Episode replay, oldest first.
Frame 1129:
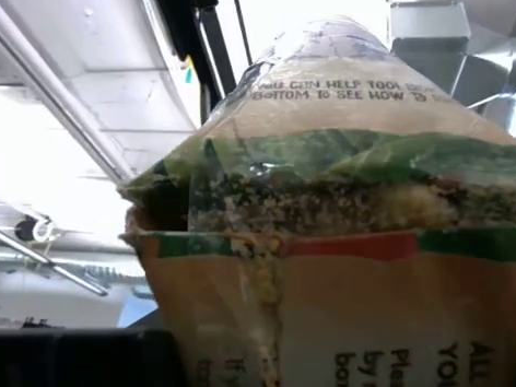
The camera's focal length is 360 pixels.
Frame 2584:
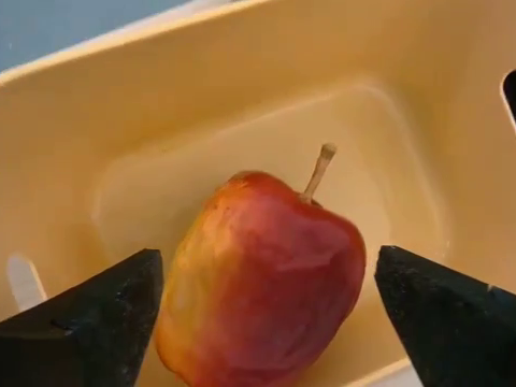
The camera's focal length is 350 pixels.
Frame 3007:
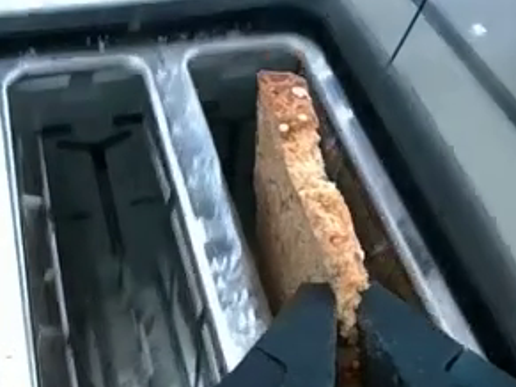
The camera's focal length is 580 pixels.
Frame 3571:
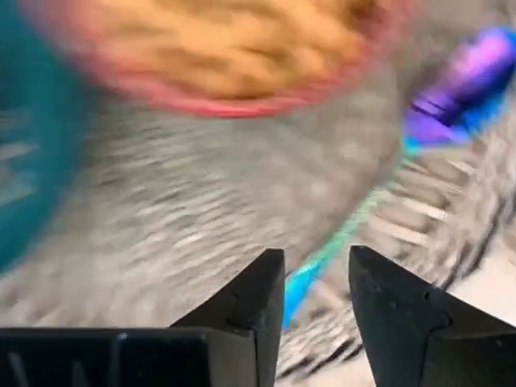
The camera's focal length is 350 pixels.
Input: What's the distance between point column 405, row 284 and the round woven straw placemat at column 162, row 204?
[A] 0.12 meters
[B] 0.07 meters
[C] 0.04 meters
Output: [A]
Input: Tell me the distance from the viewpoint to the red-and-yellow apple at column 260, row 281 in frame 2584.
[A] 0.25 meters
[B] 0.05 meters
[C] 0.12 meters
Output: [C]
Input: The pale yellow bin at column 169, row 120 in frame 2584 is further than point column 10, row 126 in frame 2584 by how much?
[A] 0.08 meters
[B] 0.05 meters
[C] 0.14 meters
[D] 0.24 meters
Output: [B]
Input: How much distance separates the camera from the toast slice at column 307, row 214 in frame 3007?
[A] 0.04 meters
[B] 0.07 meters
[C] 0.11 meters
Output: [C]
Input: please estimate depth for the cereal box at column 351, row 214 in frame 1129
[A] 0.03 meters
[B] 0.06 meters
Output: [B]
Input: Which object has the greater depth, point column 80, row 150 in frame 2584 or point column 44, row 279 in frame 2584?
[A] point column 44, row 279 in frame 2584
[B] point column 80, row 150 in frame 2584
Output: [B]
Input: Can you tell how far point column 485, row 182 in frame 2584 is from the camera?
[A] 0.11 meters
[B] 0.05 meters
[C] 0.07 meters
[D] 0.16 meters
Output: [D]
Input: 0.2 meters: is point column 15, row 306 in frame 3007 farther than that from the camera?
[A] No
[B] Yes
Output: [A]
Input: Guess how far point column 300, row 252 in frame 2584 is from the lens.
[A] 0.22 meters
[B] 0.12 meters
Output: [B]
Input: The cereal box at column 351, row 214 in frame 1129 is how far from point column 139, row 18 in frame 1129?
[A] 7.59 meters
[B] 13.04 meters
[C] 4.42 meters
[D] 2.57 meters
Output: [D]
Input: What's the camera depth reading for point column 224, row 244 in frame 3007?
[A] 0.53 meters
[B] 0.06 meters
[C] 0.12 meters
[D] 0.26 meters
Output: [C]
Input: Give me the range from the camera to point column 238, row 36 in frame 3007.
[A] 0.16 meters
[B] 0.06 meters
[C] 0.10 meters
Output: [A]
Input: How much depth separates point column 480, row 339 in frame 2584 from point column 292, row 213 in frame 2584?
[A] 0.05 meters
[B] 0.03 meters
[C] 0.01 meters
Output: [A]
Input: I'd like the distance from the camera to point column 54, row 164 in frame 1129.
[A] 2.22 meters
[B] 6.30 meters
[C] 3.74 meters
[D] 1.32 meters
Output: [C]
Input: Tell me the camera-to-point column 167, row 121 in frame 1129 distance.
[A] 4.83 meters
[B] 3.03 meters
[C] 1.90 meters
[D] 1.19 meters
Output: [B]
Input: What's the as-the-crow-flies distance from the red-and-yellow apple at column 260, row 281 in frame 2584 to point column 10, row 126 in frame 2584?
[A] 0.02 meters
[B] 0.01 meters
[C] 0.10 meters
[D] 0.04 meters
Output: [C]
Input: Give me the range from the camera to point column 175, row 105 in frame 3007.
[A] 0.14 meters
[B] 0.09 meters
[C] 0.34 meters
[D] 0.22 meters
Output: [A]
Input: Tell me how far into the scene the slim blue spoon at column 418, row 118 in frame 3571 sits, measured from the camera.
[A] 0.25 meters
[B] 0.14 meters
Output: [B]
